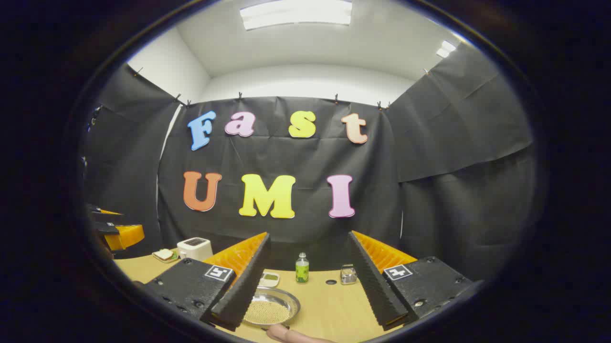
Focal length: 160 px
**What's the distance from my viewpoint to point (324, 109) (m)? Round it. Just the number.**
1.16

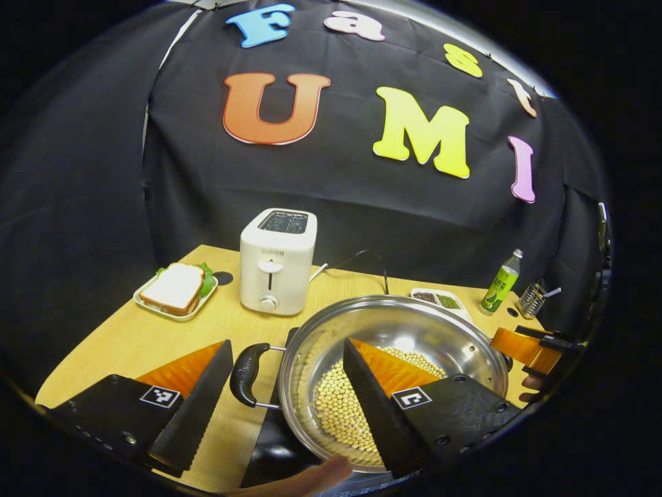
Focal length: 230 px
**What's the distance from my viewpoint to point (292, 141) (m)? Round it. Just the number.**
0.53

